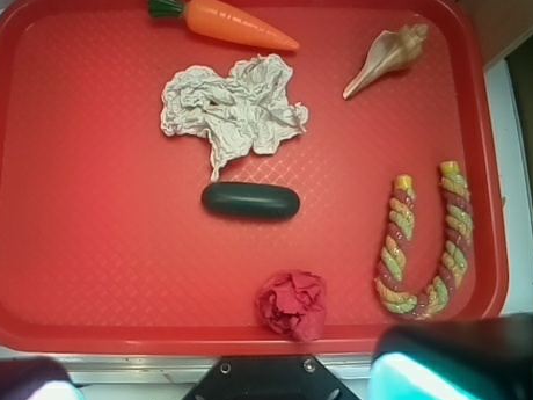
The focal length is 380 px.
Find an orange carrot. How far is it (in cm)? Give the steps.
Location: (227, 21)
Edge pixels: (217, 40), (229, 4)
Apparent span = √((229 − 217)² + (40 − 4)²) = 38 px
Real span ≈ 2.8 cm
Distance = focal length × real span ÷ apparent span = 380 × 2.8 ÷ 38 = 28.0 cm
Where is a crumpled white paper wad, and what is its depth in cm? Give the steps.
Location: (233, 107)
Edge pixels: (178, 135), (286, 84)
Apparent span = √((286 − 178)² + (135 − 84)²) = 119 px
Real span ≈ 9.1 cm
Distance = focal length × real span ÷ apparent span = 380 × 9.1 ÷ 119 = 29.1 cm
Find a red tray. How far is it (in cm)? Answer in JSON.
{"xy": [88, 233], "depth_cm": 28.9}
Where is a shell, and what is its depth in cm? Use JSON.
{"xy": [389, 56], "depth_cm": 29.5}
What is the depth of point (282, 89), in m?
0.288
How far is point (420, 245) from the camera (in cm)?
28.9
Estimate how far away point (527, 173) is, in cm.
30.7
